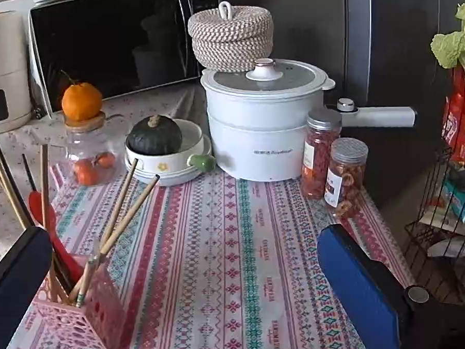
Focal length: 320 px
Query: Suppose the dark squash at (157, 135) and a cup placed at the exact middle of the image trade positions. Which way does the dark squash travel, right or left?
Result: right
Query: Going by the picture, should the holder at (94, 324) be shifted right or left to make it more off-centre?
Result: left
Query: Should a person facing the camera turn right to look at the dark squash?
Result: yes
